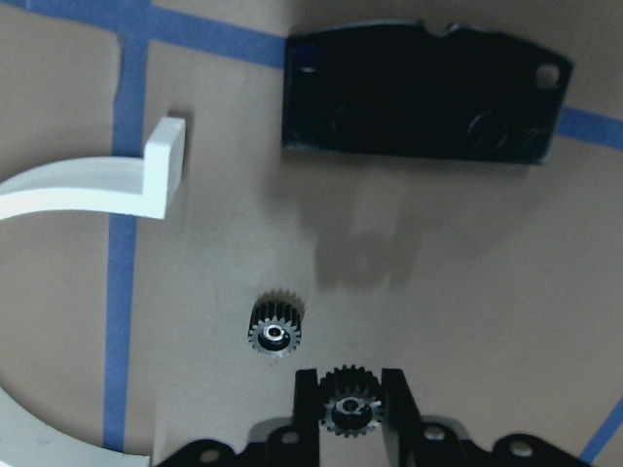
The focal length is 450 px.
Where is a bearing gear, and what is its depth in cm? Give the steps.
Position in the image: (351, 389)
Edges: (350, 367), (352, 435)
Size in the image = sqrt((352 - 350)^2 + (435 - 367)^2) = 68 px
Real size ≈ 2.3 cm
Distance from the camera = focal length * real size / size in the image = 450 * 2.3 / 68 = 15.2 cm
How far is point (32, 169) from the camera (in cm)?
15.5
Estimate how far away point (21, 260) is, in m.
0.172
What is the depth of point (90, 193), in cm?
13.2
